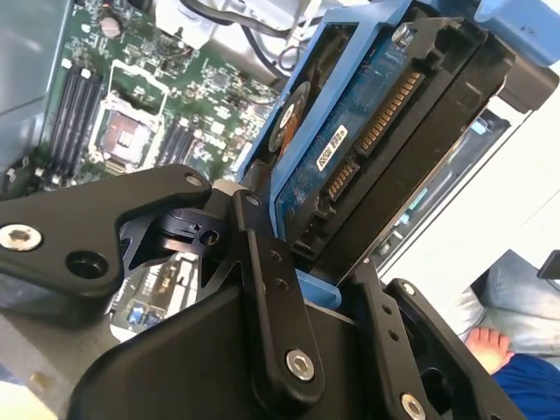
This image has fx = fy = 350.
- Checking: how far is point x=389, y=309 from my camera right now (inches)?
- It's about 3.9 inches away.
- Checking: how far is point x=384, y=402 from my camera right now (inches)?
- It's about 2.7 inches away.
- Checking: how far is point x=345, y=294 from my camera right now (inches)?
- It's about 4.4 inches away.
- Checking: how far is point x=128, y=192 from my camera right now (inches)?
- It's about 3.5 inches away.
- Checking: how far is point x=45, y=124 from my camera right now (inches)?
- It's about 16.8 inches away.
- Checking: how far is point x=444, y=290 from my camera right now (inches)?
- It's about 24.7 inches away.
- From this vantage point, how far off is point x=340, y=398 (inches)?
- Its depth is about 2.8 inches.
- What is the direct line distance between point x=128, y=192 and point x=340, y=398 (inches)?
- ~2.8 inches
